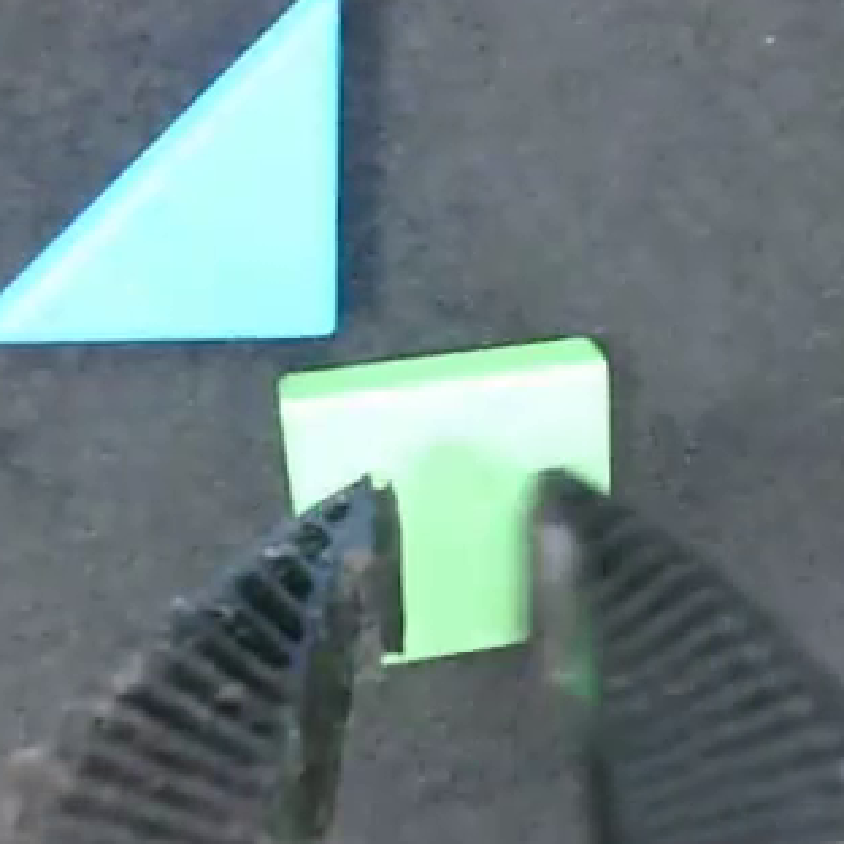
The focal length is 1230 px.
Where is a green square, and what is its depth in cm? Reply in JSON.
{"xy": [447, 420], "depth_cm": 13.3}
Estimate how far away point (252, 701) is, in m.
0.095
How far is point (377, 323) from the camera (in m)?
0.137
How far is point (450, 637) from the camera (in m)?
0.140
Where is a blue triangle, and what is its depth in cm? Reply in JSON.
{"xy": [220, 223], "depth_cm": 12.1}
